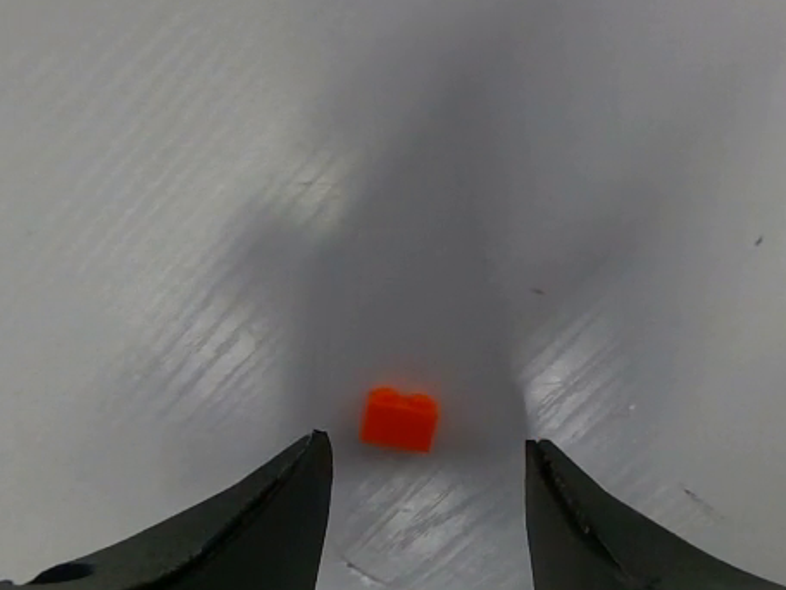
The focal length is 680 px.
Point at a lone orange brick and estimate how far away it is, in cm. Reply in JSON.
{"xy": [399, 416], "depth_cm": 15.0}
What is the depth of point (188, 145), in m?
0.135
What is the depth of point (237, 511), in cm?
10.0
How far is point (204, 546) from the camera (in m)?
0.086
